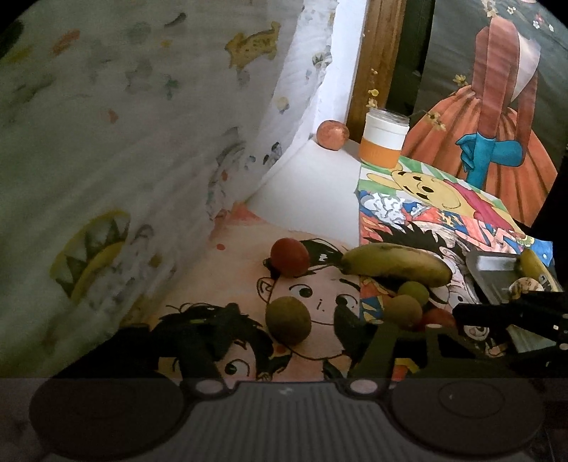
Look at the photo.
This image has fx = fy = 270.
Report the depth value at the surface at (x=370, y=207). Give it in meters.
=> 0.329 meters
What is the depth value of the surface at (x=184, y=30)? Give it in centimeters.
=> 7.0 centimeters
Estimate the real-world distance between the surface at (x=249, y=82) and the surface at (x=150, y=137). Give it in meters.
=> 0.087 meters
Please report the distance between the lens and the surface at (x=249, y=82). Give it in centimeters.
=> 13.9 centimeters
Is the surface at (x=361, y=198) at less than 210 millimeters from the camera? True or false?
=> False
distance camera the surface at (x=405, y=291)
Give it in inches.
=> 7.3 inches
